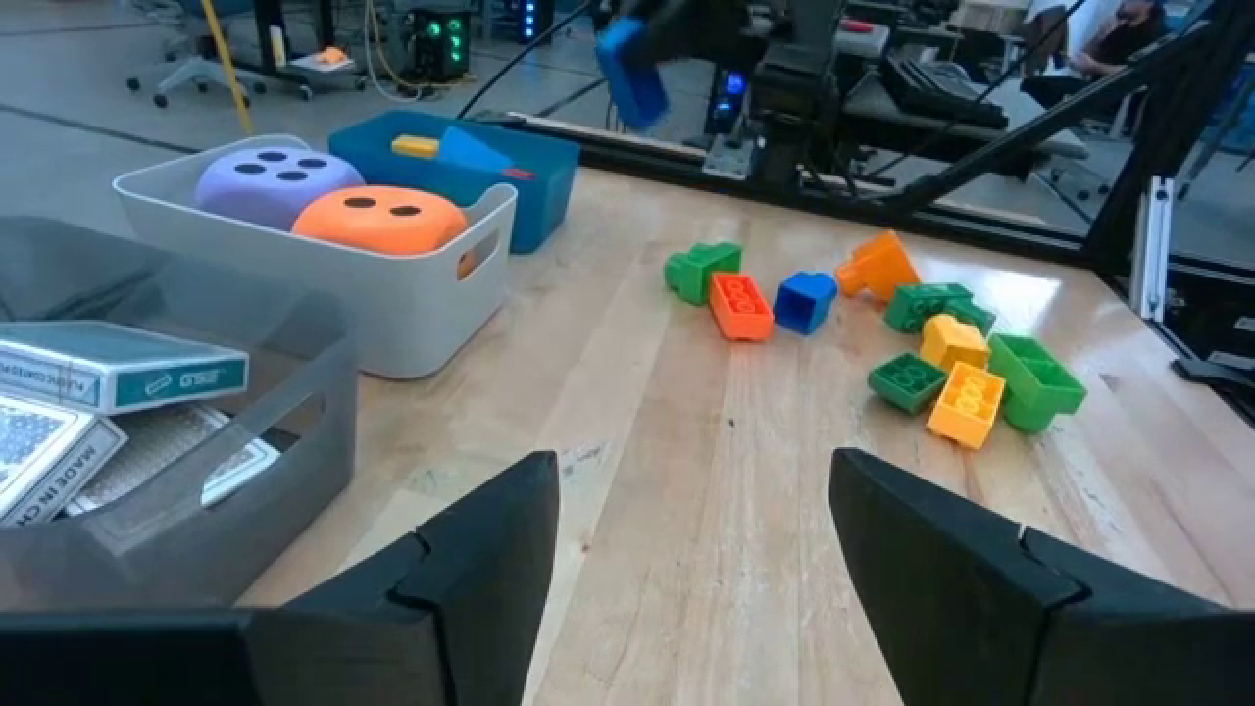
Find the true width of the blue brick @ (x=808, y=291). Answer: 41 mm wide.
Find the true width of the orange brick @ (x=965, y=412). Answer: 34 mm wide.
Of the green brick @ (x=908, y=381) and the blue brick @ (x=808, y=291), which sits deeper in the scene? Answer: The more distant is the blue brick.
Do you think the grey bin @ (x=150, y=552) or the orange brick @ (x=965, y=412) is closer to the camera? Answer: That would be the grey bin.
What is the direct line distance between the green brick @ (x=908, y=381) and the blue brick @ (x=808, y=291)? Answer: Roughly 104 mm in a straight line.
